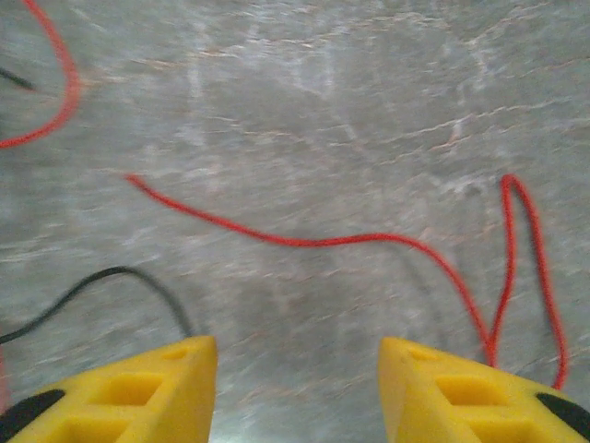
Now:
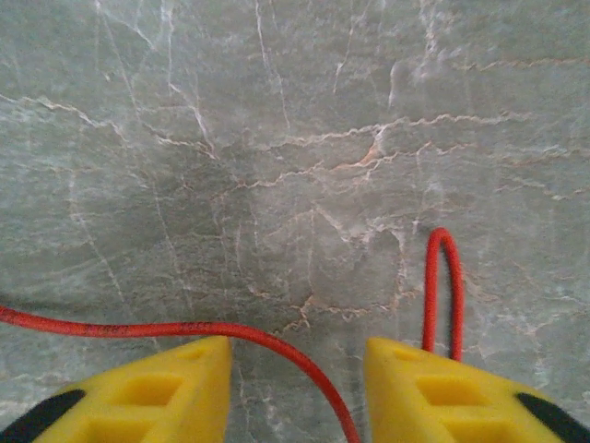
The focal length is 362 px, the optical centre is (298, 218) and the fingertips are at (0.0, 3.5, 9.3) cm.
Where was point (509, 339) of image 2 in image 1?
[588, 261]
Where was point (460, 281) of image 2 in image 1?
[535, 215]
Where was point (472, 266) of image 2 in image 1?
[544, 205]
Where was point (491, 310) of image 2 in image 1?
[568, 237]
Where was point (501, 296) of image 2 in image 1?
[575, 227]
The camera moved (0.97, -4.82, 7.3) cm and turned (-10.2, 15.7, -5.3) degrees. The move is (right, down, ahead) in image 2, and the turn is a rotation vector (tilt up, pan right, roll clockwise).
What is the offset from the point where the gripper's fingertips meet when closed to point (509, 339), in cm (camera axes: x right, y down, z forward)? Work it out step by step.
Same point in image 1: (588, 261)
Lens distortion: small
Corrected for the turn = (588, 261) rotated by (10.2, -15.7, 5.3) degrees = (448, 213)
Parallax in y = 213 - 339 = -126 px
Pixels from centre = 213 - 218 = -5 px
Depth = (focal length × move down - pixels from centre × move ahead) / parallax = (362 × (-4.82) - (-5) × 7.3) / (-126) = (-1744.84 - (-36.5)) / (-126) = -1708.34 / (-126) = 13.6 cm
Right of the camera ≈ 8.1 cm
Down from the camera ≈ 4.6 cm
From the fingertips = (right, down, depth) - fingertips = (8.1, 4.6, 13.6) - (0.0, 3.5, 9.3) = (8.1, 1.1, 4.3) cm
Is that point where the fingertips would close? no
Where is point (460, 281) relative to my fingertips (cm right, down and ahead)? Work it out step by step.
Same point in image 1: (535, 215)
Lens distortion: small
Corrected for the turn = (535, 215) rotated by (10.2, -15.7, 5.3) degrees = (416, 169)
Parallax in y = 169 - 281 = -112 px
Pixels from centre = 169 - 218 = -49 px
Depth = (focal length × move down - pixels from centre × move ahead) / parallax = (362 × (-4.82) - (-49) × 7.3) / (-112) = (-1744.84 - (-357.7)) / (-112) = -1387.14 / (-112) = 12.4 cm
Right of the camera = (x - centre x) × depth / focal length = (460 - 298) × 12.4 / 362 = 5.5 cm
Down from the camera = (y - centre y) × depth / focal length = (281 - 218) × 12.4 / 362 = 2.2 cm
From the fingertips = (right, down, depth) - fingertips = (5.5, 2.2, 12.4) - (0.0, 3.5, 9.3) = (5.5, -1.3, 3.1) cm
Is that point where the fingertips would close? no
